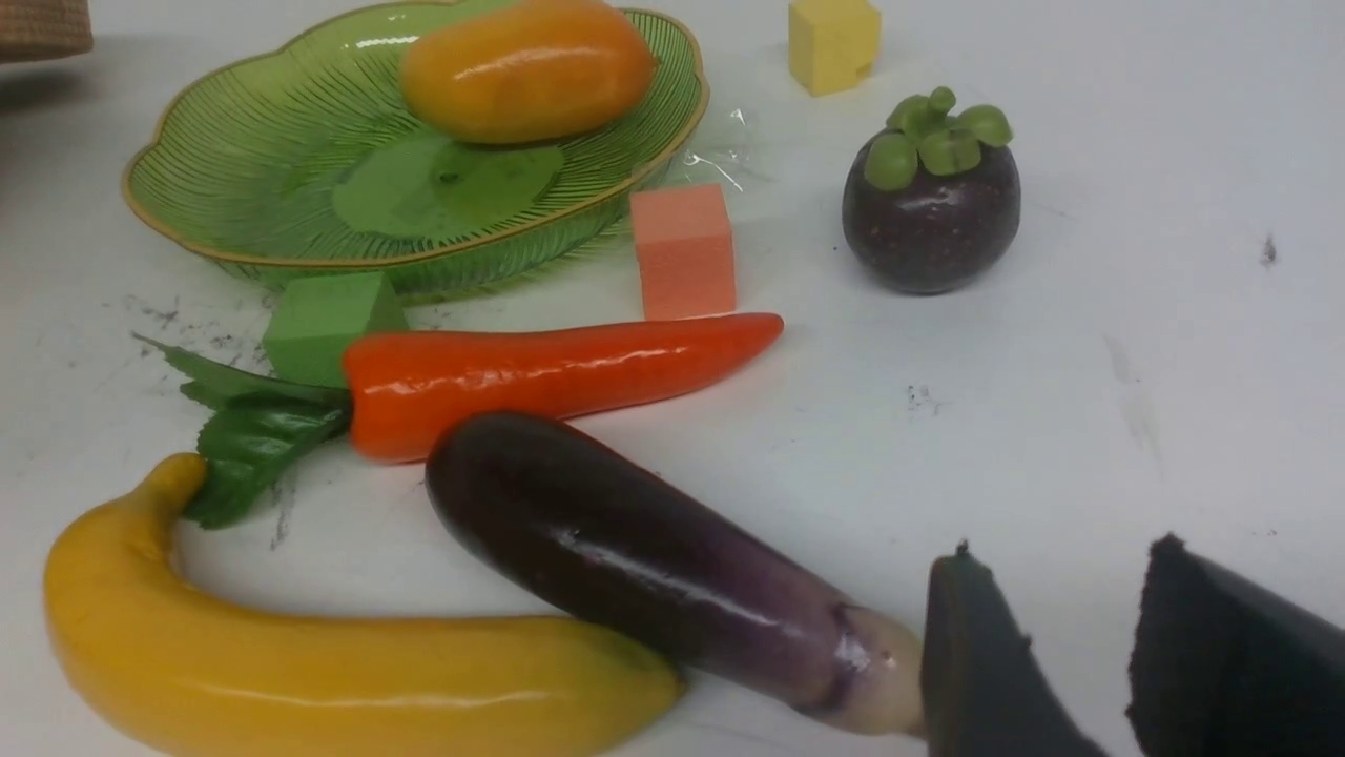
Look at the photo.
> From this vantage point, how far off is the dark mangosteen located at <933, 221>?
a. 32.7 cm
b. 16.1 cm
a. 32.7 cm
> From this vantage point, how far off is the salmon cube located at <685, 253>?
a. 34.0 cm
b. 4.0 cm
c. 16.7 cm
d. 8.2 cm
a. 34.0 cm
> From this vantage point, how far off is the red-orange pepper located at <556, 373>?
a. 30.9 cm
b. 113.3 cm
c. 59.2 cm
a. 30.9 cm
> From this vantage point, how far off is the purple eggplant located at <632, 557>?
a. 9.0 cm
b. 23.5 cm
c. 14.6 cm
b. 23.5 cm
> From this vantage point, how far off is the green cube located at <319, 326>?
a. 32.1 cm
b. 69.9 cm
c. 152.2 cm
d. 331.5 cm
a. 32.1 cm
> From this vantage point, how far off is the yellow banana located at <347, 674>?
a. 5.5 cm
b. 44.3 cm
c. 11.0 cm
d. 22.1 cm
d. 22.1 cm
